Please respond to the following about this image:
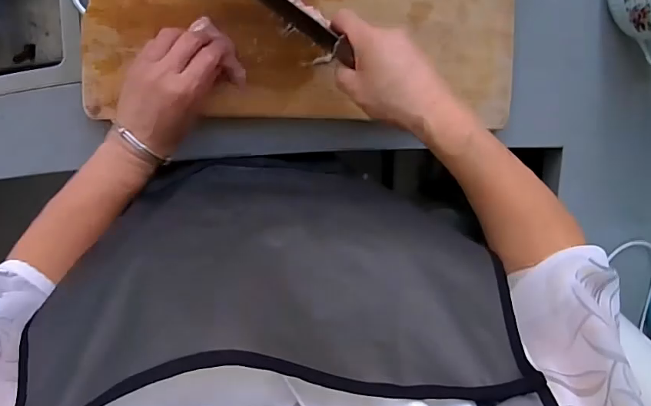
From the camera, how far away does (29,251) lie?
307 millimetres

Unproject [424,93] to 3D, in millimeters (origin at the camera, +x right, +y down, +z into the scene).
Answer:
(73, -78, 331)

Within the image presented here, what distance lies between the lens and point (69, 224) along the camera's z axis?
0.322m

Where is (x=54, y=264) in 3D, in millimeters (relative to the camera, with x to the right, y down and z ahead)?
(-201, 45, 309)

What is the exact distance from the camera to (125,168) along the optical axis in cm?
35.6

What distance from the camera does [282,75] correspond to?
43.8cm

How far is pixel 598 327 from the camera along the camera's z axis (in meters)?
0.228

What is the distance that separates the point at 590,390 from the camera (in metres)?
0.217

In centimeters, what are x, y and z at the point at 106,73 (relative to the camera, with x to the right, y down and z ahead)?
(-20.0, -12.5, 39.6)

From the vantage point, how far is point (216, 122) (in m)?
0.453

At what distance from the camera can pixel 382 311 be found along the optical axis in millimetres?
217

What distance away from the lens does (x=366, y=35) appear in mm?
350
